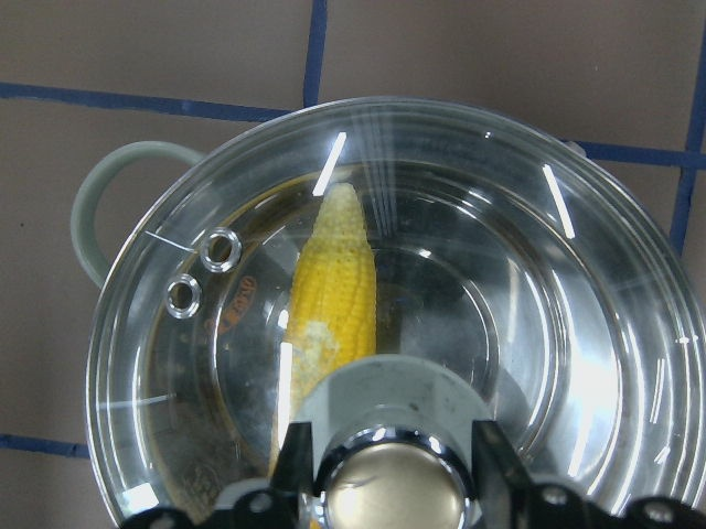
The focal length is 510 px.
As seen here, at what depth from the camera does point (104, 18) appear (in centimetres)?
32.5

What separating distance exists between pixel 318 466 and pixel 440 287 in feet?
0.481

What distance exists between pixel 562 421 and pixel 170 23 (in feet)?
1.064

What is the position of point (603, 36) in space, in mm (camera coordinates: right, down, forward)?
(154, -141, 316)

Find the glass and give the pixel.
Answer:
(430,237)

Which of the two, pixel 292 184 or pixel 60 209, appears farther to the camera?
pixel 60 209

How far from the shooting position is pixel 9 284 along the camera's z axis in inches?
13.51

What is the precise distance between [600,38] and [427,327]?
210 mm

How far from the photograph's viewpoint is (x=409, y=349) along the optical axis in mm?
291

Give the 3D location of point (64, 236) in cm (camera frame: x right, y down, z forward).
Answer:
(-19.2, -1.9, 33.9)

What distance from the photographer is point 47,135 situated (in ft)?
1.093

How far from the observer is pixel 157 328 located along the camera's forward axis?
0.719 ft

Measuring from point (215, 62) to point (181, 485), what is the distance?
9.74 inches

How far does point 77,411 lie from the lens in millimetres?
350

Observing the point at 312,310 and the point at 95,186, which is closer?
the point at 95,186

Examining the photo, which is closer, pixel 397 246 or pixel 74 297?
pixel 397 246

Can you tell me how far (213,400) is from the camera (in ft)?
0.814

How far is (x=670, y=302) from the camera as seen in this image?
0.197 metres
